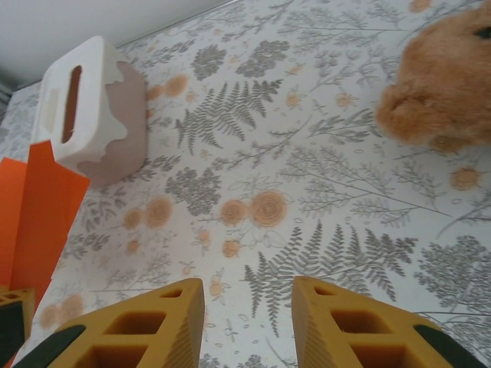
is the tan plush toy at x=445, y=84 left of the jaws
no
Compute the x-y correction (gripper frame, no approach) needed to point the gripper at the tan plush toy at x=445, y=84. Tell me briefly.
Move 138 millimeters to the right and 42 millimeters up.
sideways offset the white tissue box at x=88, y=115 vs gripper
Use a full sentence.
The lateral shift required before the jaws line up with the white tissue box at x=88, y=115 is 191 millimeters to the left.
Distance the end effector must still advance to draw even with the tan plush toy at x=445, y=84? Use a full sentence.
Only counting the approach direction, the tan plush toy at x=445, y=84 is forward of the fingertip plane by 148 millimeters.
